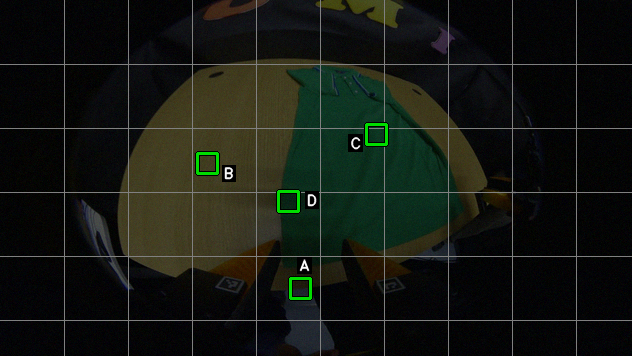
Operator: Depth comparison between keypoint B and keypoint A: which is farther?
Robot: keypoint B
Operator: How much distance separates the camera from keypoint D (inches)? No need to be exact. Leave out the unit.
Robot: 8
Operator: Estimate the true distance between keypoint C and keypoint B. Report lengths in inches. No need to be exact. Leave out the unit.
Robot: 12
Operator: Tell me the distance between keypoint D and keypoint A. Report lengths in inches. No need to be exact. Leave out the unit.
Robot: 5
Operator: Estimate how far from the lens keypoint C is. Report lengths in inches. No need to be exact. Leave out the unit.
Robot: 11
